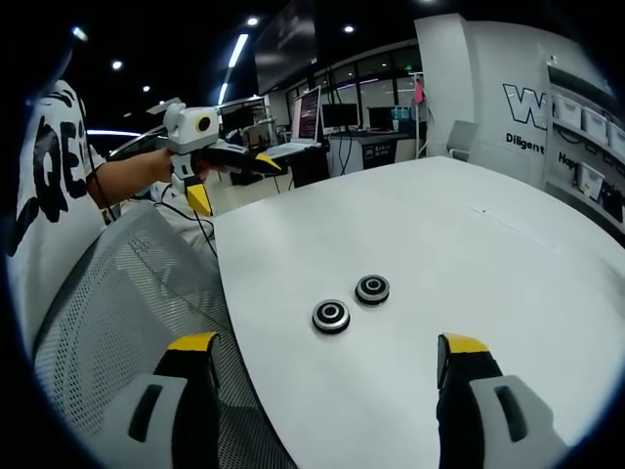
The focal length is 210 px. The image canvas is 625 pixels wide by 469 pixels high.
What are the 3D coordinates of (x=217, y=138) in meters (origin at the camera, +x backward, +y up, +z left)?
(-0.274, 0.164, 0.168)

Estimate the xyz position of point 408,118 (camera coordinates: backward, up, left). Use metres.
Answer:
(-2.265, 1.632, -1.174)

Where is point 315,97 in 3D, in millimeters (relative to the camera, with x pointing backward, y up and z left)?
(-679, 564, 23)

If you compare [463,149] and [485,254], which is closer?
[485,254]

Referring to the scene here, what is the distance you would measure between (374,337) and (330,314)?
0.190 ft

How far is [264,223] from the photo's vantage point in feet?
1.595

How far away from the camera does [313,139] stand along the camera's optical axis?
74.9 centimetres

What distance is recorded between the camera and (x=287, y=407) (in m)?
0.150

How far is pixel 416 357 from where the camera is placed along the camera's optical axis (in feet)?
0.585

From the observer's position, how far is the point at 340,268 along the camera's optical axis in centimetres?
32.0

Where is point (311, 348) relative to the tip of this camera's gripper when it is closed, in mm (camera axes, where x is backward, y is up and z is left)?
(-84, -60, 16)

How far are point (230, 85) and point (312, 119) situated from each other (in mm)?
4856

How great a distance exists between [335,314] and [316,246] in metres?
0.172

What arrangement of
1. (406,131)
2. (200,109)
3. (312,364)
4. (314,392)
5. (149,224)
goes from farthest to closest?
1. (406,131)
2. (149,224)
3. (200,109)
4. (312,364)
5. (314,392)

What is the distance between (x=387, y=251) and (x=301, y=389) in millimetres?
253

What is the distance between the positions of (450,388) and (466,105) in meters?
2.670

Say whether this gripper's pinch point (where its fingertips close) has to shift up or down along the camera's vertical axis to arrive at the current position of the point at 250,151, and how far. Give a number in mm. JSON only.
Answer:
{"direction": "up", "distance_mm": 197}

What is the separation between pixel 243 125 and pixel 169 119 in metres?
3.964

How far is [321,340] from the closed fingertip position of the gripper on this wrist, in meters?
0.106

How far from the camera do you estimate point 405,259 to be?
31.6 cm

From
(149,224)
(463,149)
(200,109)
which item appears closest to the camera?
(200,109)

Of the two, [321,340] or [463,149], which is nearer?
[321,340]

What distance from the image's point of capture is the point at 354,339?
0.213 metres

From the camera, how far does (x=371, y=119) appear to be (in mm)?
3154

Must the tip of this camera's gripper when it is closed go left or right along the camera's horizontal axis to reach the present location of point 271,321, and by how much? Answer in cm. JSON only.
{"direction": "left", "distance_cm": 6.8}

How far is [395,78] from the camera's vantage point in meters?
2.884
